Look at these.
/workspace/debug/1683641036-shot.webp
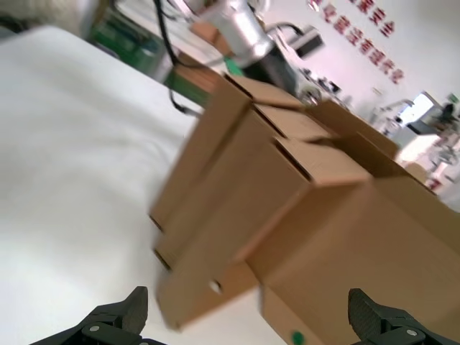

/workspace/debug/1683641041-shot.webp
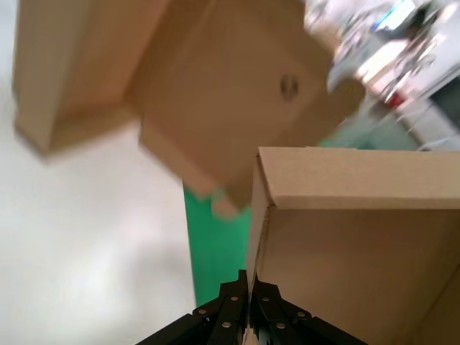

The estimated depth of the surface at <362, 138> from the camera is 3.906 m.
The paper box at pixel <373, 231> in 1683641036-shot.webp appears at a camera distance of 0.386 m.
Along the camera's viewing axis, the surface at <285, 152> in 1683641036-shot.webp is 0.235 m out.
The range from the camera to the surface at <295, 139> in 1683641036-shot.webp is 0.273 m.
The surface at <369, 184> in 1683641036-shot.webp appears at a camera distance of 0.382 m.
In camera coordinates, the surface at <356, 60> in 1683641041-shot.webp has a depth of 2.672 m.
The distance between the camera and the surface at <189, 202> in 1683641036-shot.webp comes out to 0.343 m.
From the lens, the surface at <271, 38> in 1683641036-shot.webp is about 0.446 m away.
